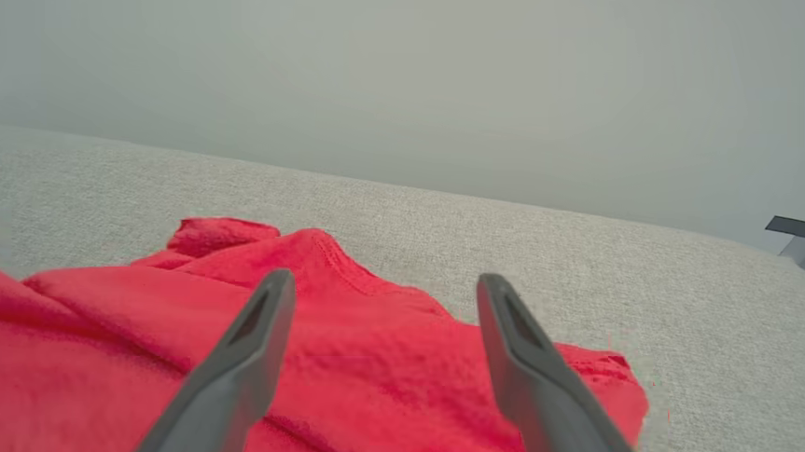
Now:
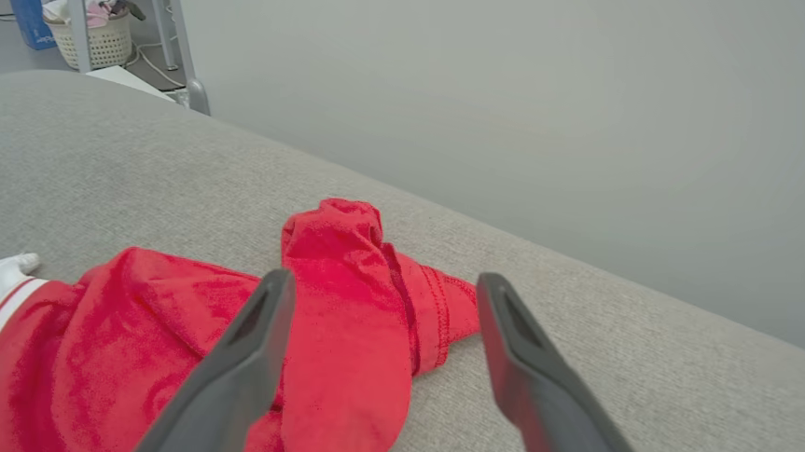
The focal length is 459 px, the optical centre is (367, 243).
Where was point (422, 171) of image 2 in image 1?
[224, 141]
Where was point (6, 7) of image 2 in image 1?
out of view
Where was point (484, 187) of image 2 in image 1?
[283, 144]
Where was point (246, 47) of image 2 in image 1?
[9, 49]
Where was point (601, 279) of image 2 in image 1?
[367, 183]
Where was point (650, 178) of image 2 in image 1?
[409, 104]
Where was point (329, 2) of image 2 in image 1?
out of view
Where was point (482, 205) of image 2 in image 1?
[287, 161]
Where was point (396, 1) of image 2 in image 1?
out of view
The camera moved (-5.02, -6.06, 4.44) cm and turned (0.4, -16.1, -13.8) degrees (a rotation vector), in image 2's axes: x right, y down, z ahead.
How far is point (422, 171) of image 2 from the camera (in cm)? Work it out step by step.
Match in image 1: (224, 141)
Lens distortion: small
With the camera's turn undone = (224, 141) rotated by (-0.4, 16.1, 13.8) degrees = (383, 133)
Disparity in x = 383 − 422 = -39 px
Pixels from centre = 383 − 367 = 16 px
Depth = (focal length × move right − pixels from centre × move ahead) ÷ disparity = (459 × (-5.02) − 16 × 4.44) ÷ (-39) = (-2304.18 − 71.04) ÷ (-39) = -2375.22 ÷ (-39) = 60.9 cm
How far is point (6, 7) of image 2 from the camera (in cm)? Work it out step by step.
Match in image 1: out of view, so can't triangulate
Depth by eye ≈ 187.1 cm
